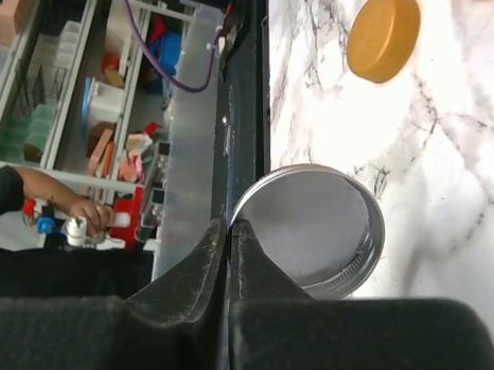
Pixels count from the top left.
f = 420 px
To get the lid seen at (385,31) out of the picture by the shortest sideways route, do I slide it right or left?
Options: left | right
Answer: right
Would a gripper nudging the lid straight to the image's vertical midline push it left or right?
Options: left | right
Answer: left
